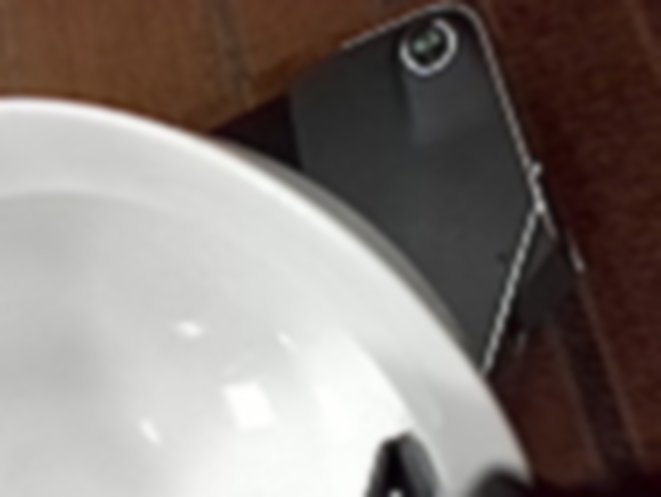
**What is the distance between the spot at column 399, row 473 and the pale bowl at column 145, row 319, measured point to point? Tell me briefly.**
About 0.091 m apart.

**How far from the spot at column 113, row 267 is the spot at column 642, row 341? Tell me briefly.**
~0.701 m

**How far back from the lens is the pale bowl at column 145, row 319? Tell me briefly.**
0.153 m or so.

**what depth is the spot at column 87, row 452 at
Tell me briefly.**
Roughly 0.152 m.

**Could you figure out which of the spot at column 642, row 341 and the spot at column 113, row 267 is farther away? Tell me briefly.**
That's the spot at column 642, row 341.

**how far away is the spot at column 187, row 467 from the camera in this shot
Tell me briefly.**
Looks like 0.149 m.

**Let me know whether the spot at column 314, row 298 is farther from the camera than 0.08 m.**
Yes.

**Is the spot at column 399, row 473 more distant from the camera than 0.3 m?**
No.

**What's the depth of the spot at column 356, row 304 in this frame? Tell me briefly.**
It's about 0.134 m away.

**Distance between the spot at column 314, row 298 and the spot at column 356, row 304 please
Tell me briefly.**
roughly 0.017 m

